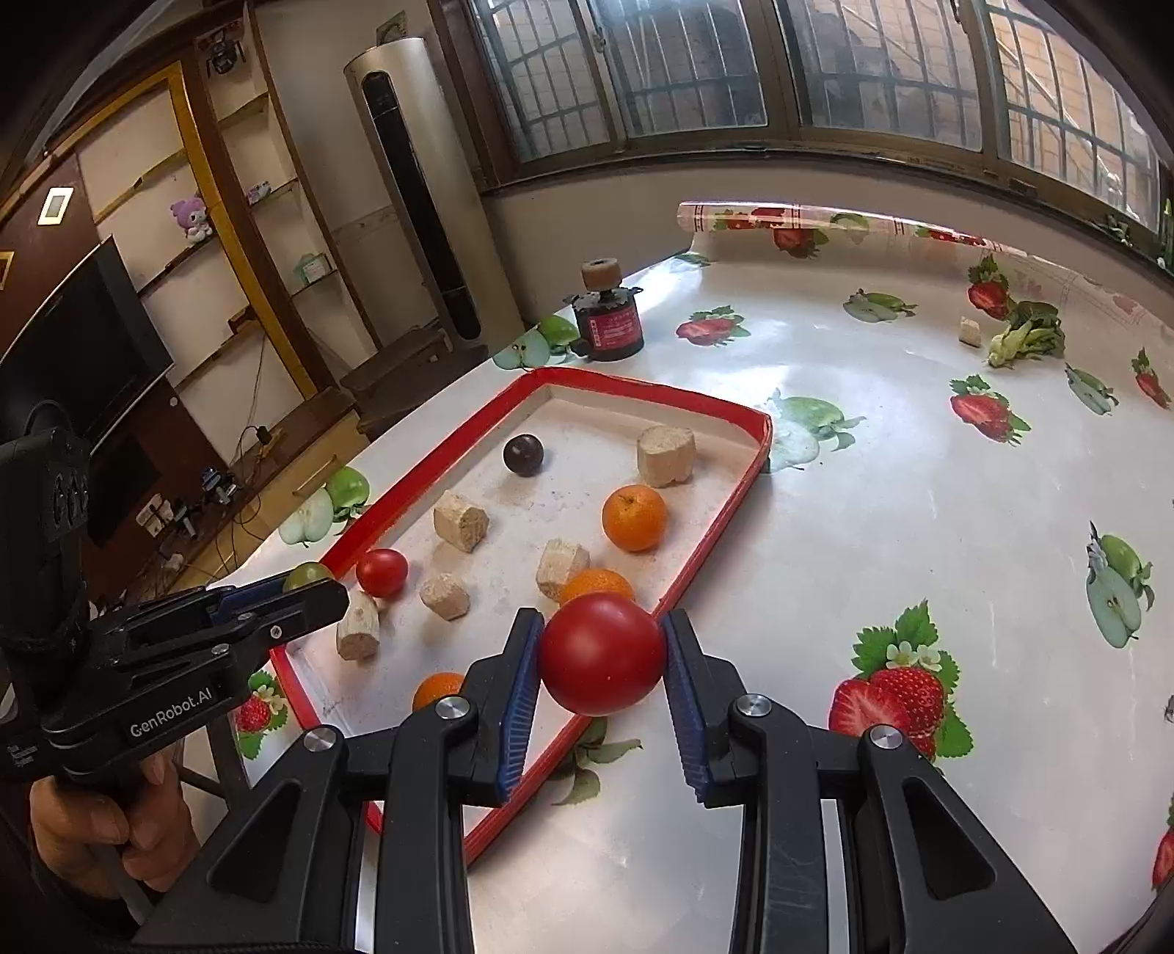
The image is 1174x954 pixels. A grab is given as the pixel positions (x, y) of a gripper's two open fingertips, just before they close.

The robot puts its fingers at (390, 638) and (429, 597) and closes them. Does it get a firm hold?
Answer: No

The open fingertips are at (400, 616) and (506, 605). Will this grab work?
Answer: Yes

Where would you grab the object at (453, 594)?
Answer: [[445, 636], [457, 575]]

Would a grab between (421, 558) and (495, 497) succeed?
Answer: Yes

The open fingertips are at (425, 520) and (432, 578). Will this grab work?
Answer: No

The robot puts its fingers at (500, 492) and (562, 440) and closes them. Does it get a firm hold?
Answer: Yes

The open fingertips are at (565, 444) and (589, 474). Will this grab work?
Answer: No

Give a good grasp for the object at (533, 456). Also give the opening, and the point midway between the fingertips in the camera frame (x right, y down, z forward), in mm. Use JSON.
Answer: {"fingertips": [[491, 464], [566, 463]], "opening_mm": 61, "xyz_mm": [-50, -30, 315]}

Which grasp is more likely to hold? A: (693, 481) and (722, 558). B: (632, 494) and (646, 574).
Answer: B

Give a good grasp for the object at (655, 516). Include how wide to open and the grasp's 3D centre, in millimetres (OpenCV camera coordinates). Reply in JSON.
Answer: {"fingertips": [[589, 543], [687, 518]], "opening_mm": 56, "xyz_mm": [22, 14, 248]}

